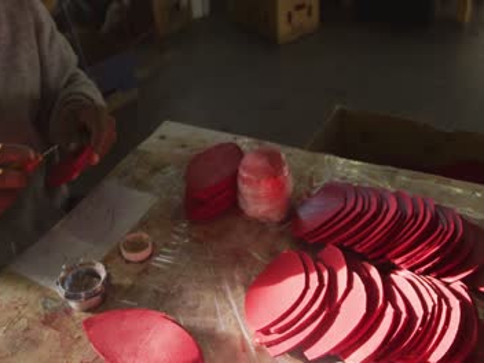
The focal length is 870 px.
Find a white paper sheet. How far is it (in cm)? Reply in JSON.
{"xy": [85, 231], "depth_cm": 122.2}
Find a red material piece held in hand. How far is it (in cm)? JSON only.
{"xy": [69, 168], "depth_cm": 126.9}
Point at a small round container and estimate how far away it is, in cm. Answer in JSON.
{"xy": [83, 285], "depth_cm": 112.0}
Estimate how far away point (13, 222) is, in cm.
130.2
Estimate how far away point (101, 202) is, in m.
1.27
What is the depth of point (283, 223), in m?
1.19
